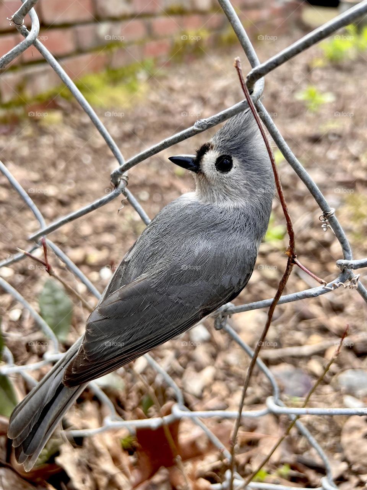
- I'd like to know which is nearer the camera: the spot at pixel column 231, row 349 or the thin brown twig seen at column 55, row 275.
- The thin brown twig seen at column 55, row 275.
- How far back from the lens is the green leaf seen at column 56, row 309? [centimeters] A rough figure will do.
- About 28cm.
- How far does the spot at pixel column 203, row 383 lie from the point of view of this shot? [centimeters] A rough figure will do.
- About 33cm.
